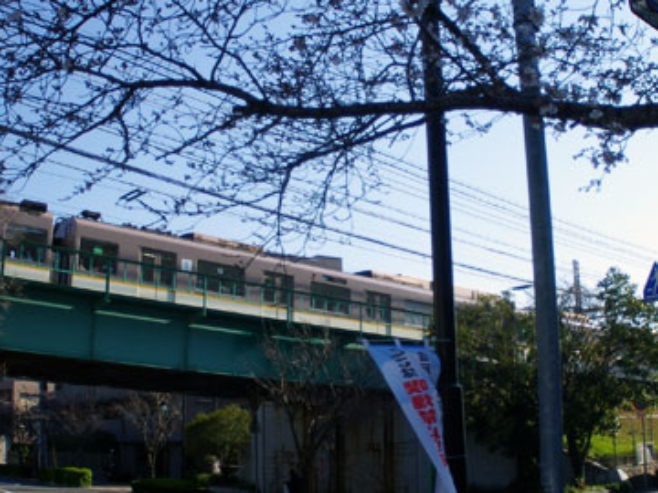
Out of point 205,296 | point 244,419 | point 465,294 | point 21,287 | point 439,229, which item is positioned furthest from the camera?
point 465,294

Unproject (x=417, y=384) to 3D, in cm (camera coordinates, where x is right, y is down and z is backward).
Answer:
(69, 107, -621)

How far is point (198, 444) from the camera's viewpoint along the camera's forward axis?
4141 centimetres

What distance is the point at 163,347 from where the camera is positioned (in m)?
26.3

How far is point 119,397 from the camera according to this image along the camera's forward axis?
60833 mm

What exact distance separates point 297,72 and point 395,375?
250cm

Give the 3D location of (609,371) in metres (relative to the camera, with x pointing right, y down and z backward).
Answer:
(10.77, 4.81, -30.47)

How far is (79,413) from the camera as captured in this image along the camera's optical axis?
195 feet

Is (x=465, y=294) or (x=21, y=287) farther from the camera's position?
(x=465, y=294)

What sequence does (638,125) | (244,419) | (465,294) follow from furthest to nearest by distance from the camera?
(465,294) → (244,419) → (638,125)

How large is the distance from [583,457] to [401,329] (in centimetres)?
899

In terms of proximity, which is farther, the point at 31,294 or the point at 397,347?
the point at 31,294

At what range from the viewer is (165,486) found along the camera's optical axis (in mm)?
34872

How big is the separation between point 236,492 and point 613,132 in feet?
104

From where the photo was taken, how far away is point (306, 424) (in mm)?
29448

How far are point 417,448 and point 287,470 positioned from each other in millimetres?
7460

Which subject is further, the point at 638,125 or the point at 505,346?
the point at 505,346

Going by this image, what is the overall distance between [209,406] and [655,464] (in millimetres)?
27695

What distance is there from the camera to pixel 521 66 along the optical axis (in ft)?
19.5

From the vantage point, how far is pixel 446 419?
262 inches

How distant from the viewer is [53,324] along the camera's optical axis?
951 inches

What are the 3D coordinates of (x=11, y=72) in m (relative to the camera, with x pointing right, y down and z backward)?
(-2.32, -1.27, -6.02)

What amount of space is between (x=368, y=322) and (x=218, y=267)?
21.2 feet
